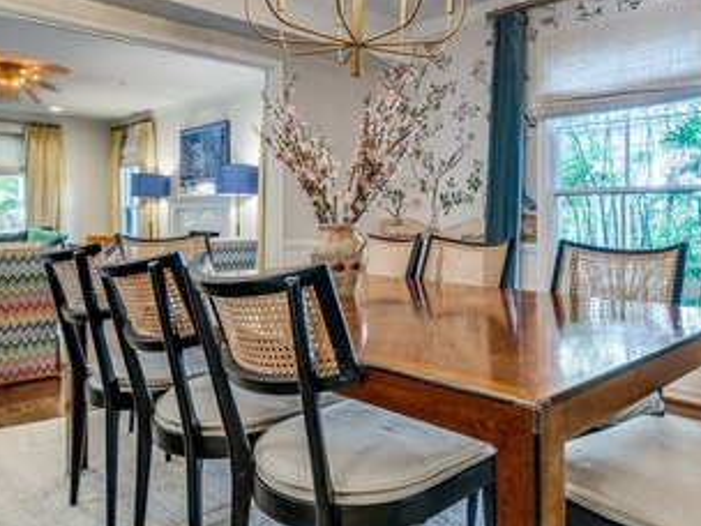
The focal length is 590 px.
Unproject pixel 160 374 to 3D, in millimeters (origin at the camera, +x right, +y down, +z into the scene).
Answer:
(-608, 360, 2080)

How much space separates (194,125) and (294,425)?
23.4 ft

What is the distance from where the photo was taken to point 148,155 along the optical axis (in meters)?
8.91

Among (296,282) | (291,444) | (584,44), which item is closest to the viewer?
(296,282)

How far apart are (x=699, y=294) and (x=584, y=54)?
160 cm

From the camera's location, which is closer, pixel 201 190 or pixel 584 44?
pixel 584 44

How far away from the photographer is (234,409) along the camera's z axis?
145 cm

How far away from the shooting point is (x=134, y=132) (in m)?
9.41

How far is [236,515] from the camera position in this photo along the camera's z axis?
1.45 metres

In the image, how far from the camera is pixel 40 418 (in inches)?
131

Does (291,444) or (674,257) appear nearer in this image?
(291,444)

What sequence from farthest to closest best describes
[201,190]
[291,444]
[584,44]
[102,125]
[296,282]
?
1. [102,125]
2. [201,190]
3. [584,44]
4. [291,444]
5. [296,282]

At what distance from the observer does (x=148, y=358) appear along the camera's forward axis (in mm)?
2270

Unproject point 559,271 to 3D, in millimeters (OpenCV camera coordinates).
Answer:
(873, 29, 2365)

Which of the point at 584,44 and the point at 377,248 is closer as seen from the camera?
the point at 377,248

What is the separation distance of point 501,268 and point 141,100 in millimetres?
7120

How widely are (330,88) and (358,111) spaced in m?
0.32

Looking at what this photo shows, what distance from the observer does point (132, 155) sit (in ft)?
31.2

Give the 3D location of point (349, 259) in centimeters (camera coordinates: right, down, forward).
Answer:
(1, -2, 203)

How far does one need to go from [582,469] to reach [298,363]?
62 centimetres

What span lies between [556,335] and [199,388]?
1088 millimetres

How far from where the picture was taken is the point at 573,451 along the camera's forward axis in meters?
1.28

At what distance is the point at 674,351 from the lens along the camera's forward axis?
49.1 inches
